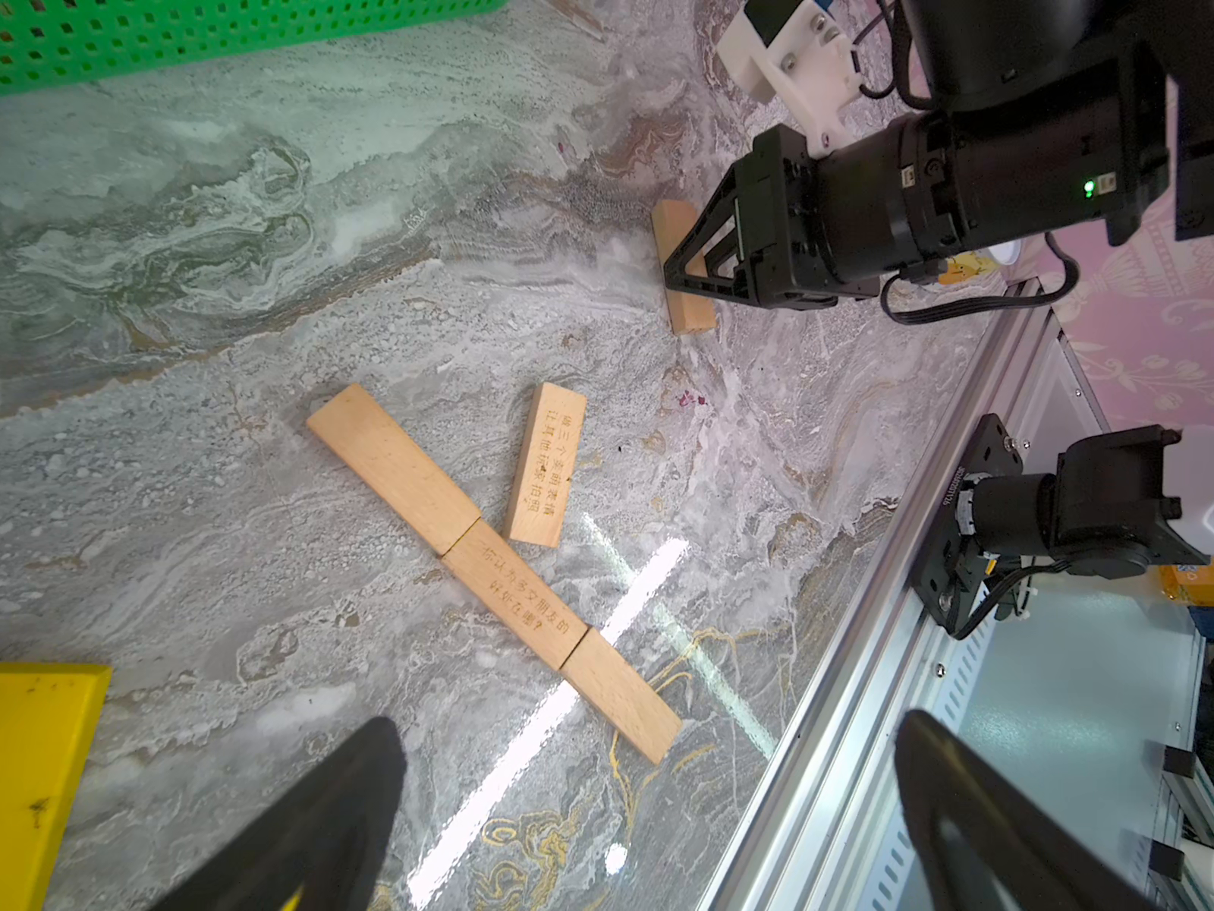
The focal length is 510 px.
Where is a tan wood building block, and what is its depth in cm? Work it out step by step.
Location: (557, 412)
Edge pixels: (529, 542), (563, 389)
Size in pixels = √((563 - 529)² + (542 - 389)²) = 157 px
Physical size ≈ 7.3 cm
Depth = focal length × physical size / size in pixels = 510 × 7.3 / 157 = 23.7 cm
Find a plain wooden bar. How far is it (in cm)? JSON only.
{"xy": [597, 672], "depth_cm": 25.3}
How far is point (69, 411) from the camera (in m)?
0.179
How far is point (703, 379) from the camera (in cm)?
32.6
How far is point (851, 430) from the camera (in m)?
0.394
